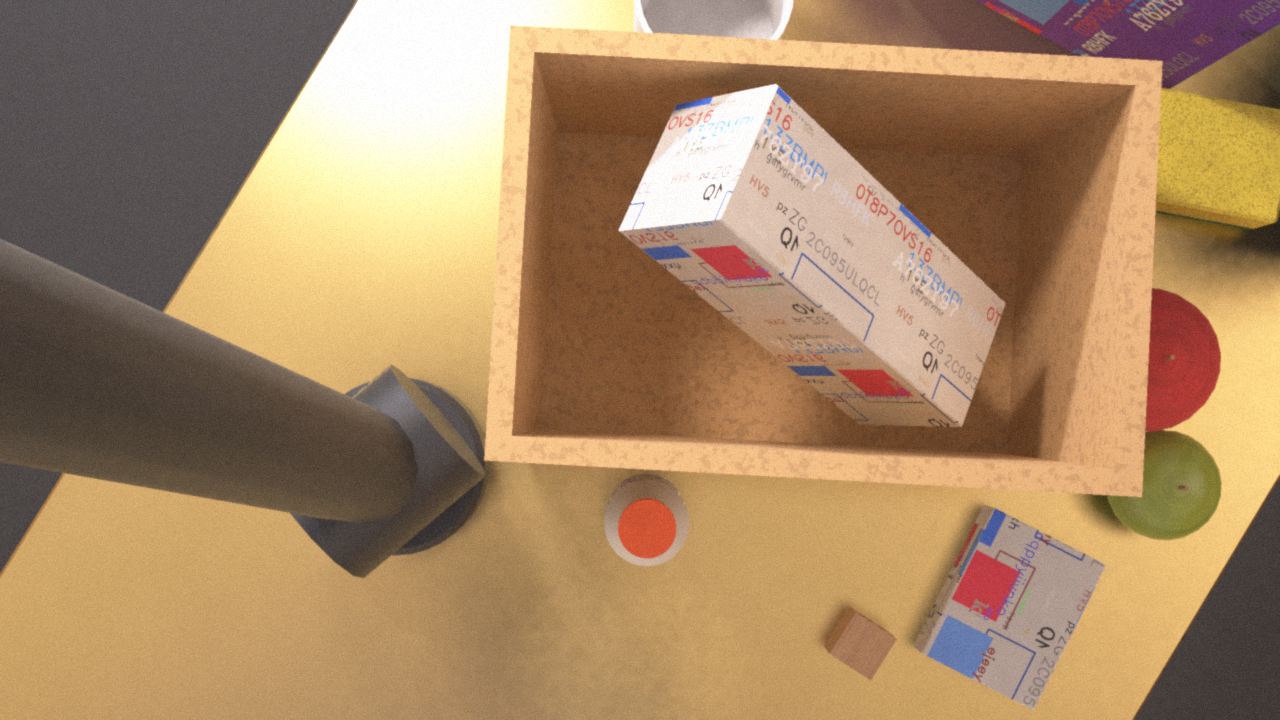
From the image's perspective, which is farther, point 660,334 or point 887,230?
point 660,334

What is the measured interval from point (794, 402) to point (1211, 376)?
234mm

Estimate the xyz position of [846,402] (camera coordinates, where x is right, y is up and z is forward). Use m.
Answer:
(0.107, -0.022, 0.828)

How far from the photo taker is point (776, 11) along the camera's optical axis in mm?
914

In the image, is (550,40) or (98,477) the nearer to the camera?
(98,477)

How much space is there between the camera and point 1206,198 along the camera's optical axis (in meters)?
0.911

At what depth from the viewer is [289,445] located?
61.9cm

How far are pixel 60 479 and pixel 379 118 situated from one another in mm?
286

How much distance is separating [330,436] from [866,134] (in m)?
0.381

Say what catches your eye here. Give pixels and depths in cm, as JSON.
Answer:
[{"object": "box", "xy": [1009, 606], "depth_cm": 91.5}]

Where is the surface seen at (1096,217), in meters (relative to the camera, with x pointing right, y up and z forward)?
(0.224, 0.070, 0.782)

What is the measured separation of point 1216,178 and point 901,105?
0.736 ft

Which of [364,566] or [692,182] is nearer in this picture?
[692,182]

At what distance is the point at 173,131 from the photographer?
1.714 meters

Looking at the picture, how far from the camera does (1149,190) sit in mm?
729

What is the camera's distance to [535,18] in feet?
3.123

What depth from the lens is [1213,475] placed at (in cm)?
89.4

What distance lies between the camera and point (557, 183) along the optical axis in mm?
946
